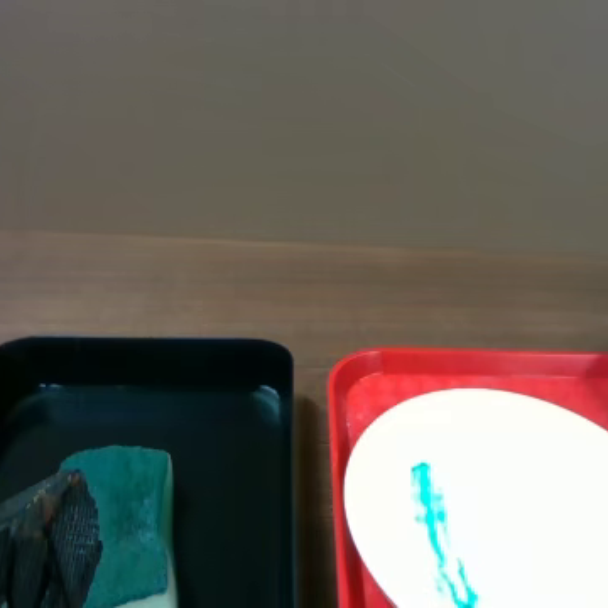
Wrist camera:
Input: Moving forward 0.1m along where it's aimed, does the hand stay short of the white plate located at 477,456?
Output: Yes
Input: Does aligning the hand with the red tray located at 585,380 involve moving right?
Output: Yes
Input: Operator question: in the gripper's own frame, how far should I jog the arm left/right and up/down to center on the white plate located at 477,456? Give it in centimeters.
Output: Right 6.6cm, down 16.1cm
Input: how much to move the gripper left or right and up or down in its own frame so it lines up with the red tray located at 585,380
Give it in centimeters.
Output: Right 16.6cm, down 16.8cm
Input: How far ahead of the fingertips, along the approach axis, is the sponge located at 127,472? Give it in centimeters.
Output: 13.5cm
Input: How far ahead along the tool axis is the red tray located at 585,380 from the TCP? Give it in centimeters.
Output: 28.7cm
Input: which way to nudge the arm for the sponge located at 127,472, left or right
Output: Left
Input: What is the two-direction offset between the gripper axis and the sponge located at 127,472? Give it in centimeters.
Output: Left 12.0cm, down 12.1cm
